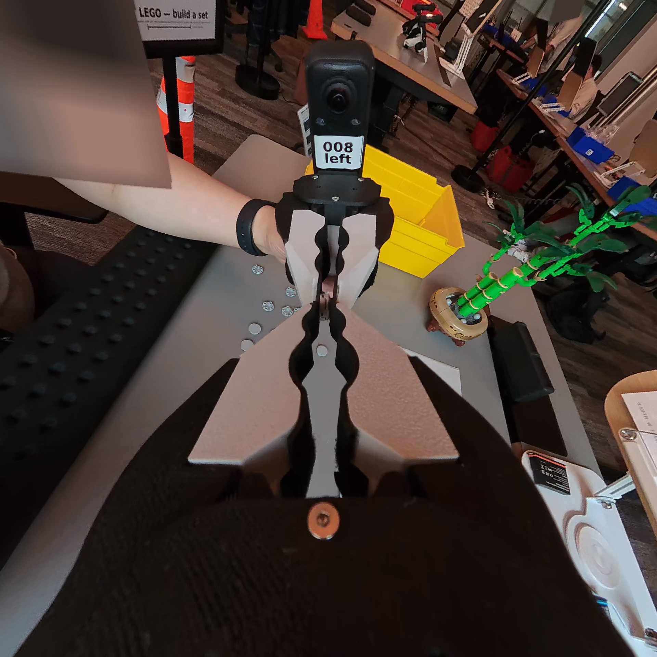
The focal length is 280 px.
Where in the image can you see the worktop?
[220,355]

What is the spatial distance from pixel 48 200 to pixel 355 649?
0.669 metres

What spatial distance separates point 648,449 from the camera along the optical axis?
0.906 feet

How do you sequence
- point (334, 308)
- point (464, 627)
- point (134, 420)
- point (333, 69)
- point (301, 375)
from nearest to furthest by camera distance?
point (464, 627)
point (301, 375)
point (334, 308)
point (333, 69)
point (134, 420)

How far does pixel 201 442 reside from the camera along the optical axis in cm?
6.8

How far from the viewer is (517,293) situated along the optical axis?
0.656 meters

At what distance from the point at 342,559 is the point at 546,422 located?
55.9 cm

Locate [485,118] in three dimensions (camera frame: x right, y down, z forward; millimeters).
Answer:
(2089, -2800, 3671)

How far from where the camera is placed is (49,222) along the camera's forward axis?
109.5 centimetres

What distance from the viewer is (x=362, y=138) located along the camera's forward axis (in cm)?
21.5

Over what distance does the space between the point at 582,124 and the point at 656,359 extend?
8.734 ft

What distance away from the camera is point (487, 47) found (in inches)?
176.92

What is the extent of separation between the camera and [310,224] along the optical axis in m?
0.201

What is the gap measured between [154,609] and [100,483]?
269mm

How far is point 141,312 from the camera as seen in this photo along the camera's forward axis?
0.299 m

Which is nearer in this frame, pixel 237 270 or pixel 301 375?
pixel 301 375

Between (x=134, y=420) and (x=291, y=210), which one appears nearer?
(x=291, y=210)

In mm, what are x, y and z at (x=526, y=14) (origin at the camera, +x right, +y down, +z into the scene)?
(3447, -5482, 4807)
